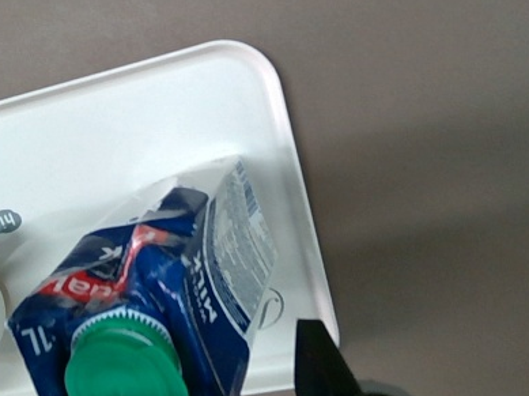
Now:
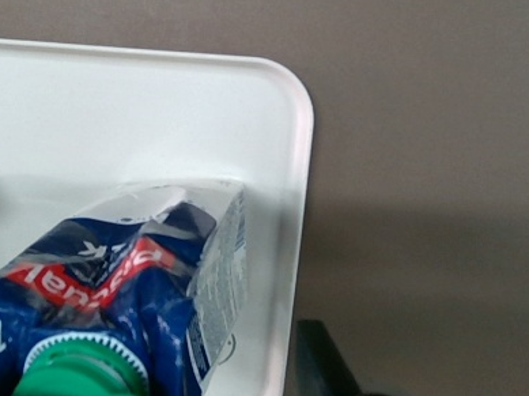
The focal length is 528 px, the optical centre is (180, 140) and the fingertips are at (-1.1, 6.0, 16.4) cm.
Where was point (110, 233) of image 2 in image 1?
[123, 234]
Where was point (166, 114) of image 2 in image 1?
[151, 119]
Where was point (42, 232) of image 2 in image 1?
[67, 252]
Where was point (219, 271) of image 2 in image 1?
[237, 238]
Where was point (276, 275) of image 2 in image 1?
[296, 226]
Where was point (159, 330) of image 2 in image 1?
[163, 291]
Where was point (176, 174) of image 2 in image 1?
[177, 168]
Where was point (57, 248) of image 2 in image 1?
[80, 260]
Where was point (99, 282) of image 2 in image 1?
[118, 274]
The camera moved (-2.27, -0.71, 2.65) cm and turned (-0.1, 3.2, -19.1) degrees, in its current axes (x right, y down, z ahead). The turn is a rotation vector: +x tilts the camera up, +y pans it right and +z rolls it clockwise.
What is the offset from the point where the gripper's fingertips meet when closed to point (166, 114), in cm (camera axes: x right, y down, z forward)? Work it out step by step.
In image 1: (151, 119)
Lens distortion: small
Without the rotation = (151, 119) rotated by (0.1, -3.2, 19.1) degrees = (131, 105)
Parallax in x = 131 - 166 = -35 px
Pixels from centre = 131 - 180 = -49 px
Depth = (focal length · move right - pixels from centre · move ahead) / parallax = (528 · (-2.27) - (-49) · 2.65) / (-35) = (-1198.56 - (-129.85)) / (-35) = -1068.71 / (-35) = 30.5 cm
Right of the camera = (x - centre x) · depth / focal length = (166 - 180) · 30.5 / 528 = -0.8 cm
Down from the camera = (y - centre y) · depth / focal length = (114 - 140) · 30.5 / 528 = -1.5 cm
Offset = (right, down, depth) - fingertips = (-0.8, -1.5, 30.5) - (-1.1, 6.0, 16.4) = (0.3, -7.5, 14.1) cm
If I closed now, would that point be between the fingertips? no
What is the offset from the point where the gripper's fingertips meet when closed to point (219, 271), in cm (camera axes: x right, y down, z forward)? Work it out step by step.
In image 1: (237, 238)
Lens distortion: small
Without the rotation = (237, 238) rotated by (0.1, -3.2, 19.1) degrees = (173, 245)
Parallax in x = 173 - 219 = -46 px
Pixels from centre = 173 - 180 = -7 px
Depth = (focal length · move right - pixels from centre · move ahead) / parallax = (528 · (-2.27) - (-7) · 2.65) / (-46) = (-1198.56 - (-18.55)) / (-46) = -1180.01 / (-46) = 25.7 cm
Right of the camera = (x - centre x) · depth / focal length = (219 - 180) · 25.7 / 528 = 1.9 cm
Down from the camera = (y - centre y) · depth / focal length = (271 - 140) · 25.7 / 528 = 6.4 cm
Offset = (right, down, depth) - fingertips = (1.9, 6.4, 25.7) - (-1.1, 6.0, 16.4) = (3.0, 0.4, 9.3) cm
If I closed now, would that point be between the fingertips? no
